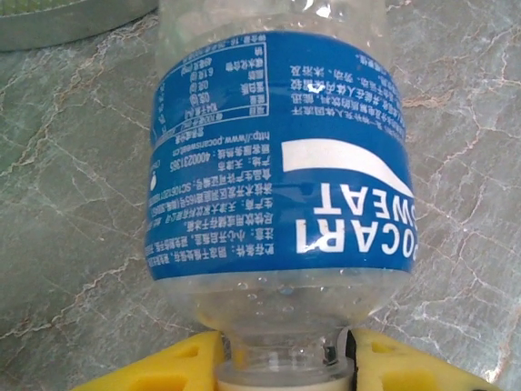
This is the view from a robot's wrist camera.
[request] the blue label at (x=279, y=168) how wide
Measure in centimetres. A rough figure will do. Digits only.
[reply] 6
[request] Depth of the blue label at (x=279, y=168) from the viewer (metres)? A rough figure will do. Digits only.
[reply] 0.07
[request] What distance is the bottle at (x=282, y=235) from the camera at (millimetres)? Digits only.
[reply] 63
